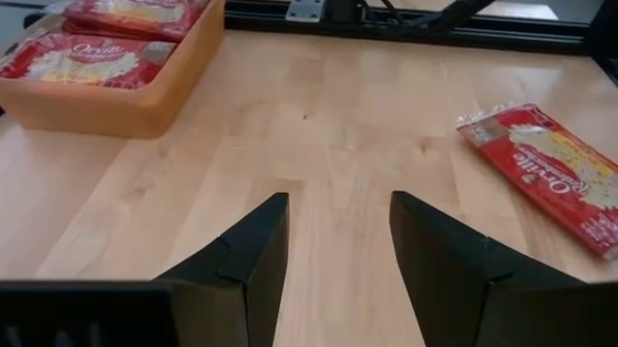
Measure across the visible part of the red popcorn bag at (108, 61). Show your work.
True size ≈ 15.1 cm
Endpoints: (12, 54), (162, 66)
Apparent size = √((162 − 12)² + (66 − 54)²) = 150 px
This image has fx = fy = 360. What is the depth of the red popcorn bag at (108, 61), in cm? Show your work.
Depth = focal length × true size / apparent size = 360 × 15.1 / 150 = 36.2 cm
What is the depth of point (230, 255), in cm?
6.8
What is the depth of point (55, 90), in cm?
33.2
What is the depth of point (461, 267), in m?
0.065
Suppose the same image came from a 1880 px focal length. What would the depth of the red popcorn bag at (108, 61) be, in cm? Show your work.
Depth = focal length × true size / apparent size = 1880 × 15.1 / 150 = 189.3 cm
